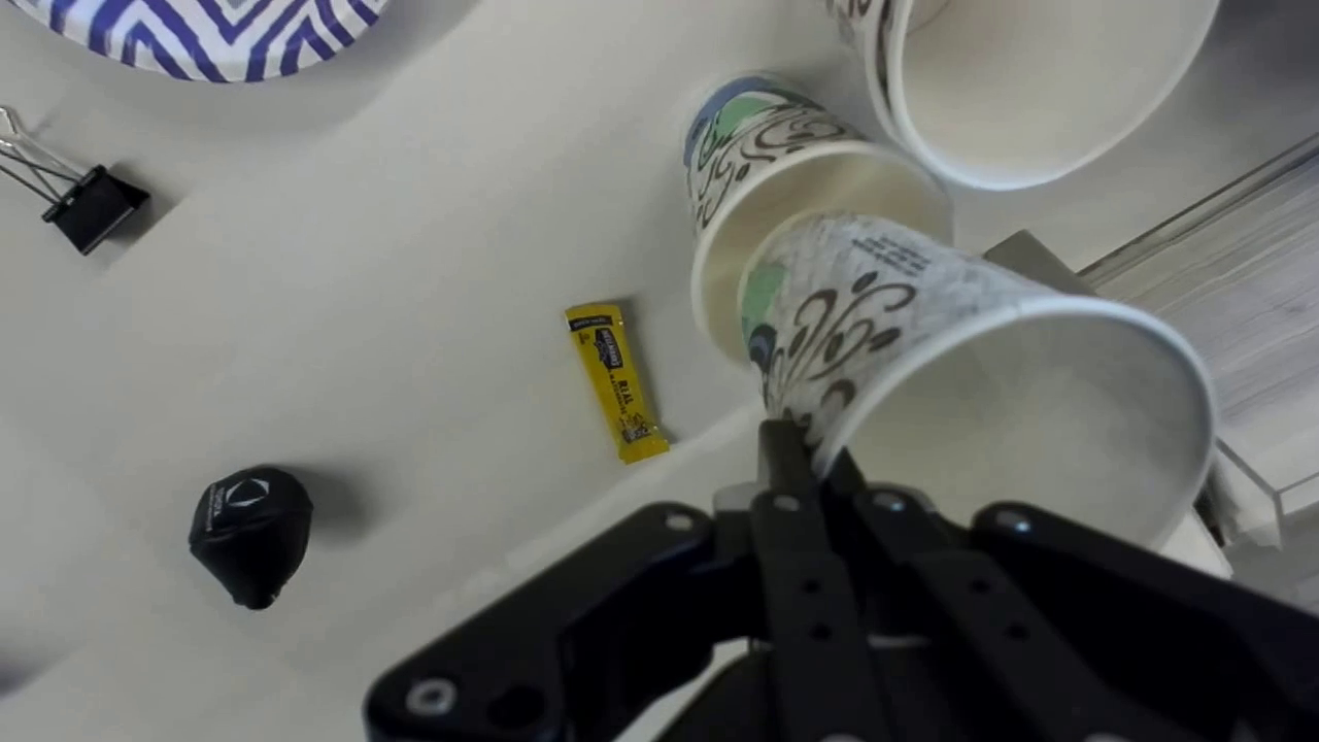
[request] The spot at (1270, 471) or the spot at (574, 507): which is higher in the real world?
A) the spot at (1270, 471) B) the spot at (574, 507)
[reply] A) the spot at (1270, 471)
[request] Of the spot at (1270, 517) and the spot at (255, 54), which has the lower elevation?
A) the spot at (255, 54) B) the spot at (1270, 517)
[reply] A) the spot at (255, 54)
